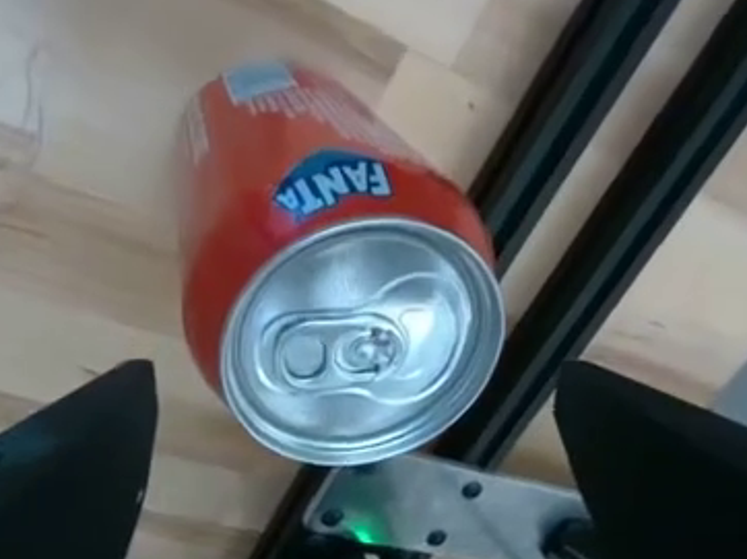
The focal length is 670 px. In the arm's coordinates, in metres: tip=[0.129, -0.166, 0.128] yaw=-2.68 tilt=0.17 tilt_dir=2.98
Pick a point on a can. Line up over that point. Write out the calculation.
Can: at (343, 293)
Where the gripper would land: (350, 329)
Offset right in the image ~ -0.001 m
Offset up in the image ~ 0.007 m
Image right, in the arm's axes = (cos(yaw), sin(yaw)) = (cos(-2.68), sin(-2.68)) = (-0.895, -0.445)
Image up, in the arm's axes = (-sin(yaw), cos(yaw)) = (0.445, -0.895)
Move = offset right * image right + offset up * image up = -0.001 * (-0.895, -0.445) + 0.007 * (0.445, -0.895) = (0.004, -0.006) m
New position = tip + move = (0.129, -0.166) + (0.004, -0.006) = (0.133, -0.172) m
Distance to move = sqrt(0.004**2 + (-0.006)**2) = 0.007 m
Lined up before moving (within 0.02 m)? 0.007 < 0.02, so yes
